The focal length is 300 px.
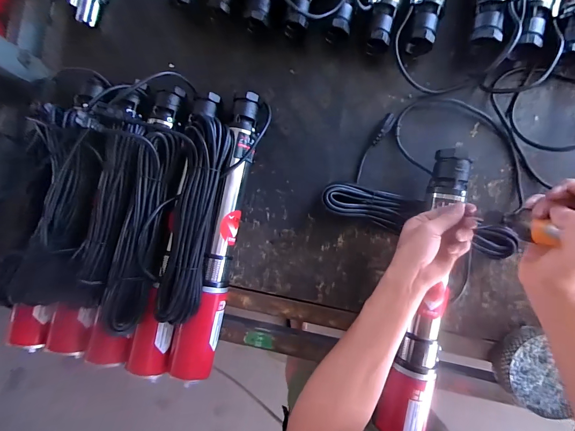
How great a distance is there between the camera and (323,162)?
58.5cm

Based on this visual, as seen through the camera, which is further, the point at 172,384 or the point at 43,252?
the point at 172,384

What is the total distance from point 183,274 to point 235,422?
1249 mm

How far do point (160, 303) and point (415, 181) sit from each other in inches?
19.72

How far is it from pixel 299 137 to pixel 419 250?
320mm

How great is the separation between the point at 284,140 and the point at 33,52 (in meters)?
0.57

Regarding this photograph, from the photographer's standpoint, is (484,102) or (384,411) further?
(484,102)

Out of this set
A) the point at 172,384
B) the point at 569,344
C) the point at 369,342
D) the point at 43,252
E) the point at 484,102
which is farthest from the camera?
the point at 172,384

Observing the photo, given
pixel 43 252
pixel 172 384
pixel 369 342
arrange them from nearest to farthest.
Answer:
pixel 369 342, pixel 43 252, pixel 172 384

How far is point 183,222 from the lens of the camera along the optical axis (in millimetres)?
501

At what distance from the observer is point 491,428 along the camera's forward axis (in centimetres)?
117.2

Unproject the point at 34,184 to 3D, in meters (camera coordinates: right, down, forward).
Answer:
(-0.447, -0.055, 0.533)

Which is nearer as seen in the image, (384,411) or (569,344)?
(569,344)

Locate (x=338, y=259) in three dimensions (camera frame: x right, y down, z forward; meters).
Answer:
(0.097, 0.084, 0.578)

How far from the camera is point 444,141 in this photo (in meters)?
0.58

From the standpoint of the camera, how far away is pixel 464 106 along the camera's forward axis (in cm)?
57.6

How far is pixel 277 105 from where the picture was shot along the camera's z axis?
0.61 metres

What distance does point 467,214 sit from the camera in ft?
1.32

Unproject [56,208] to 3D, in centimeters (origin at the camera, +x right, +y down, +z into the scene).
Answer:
(-38.3, -1.2, 49.9)

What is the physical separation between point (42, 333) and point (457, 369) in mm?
774

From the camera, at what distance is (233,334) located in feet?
1.91

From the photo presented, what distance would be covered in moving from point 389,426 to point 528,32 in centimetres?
70.7

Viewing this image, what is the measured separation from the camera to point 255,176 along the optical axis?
1.976 ft
